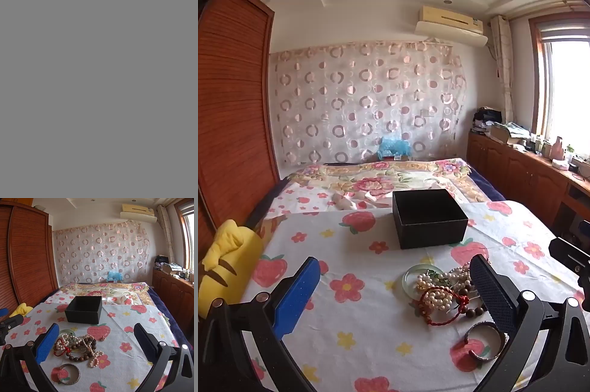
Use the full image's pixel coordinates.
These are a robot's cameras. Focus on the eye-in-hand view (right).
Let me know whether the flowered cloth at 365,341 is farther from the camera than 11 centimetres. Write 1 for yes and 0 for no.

1

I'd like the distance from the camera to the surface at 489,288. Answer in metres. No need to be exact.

0.07

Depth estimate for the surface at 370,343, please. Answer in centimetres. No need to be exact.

18

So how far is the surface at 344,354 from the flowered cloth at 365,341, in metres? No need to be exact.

0.03

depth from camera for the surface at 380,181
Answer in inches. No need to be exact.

50

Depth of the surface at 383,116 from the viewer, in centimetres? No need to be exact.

200

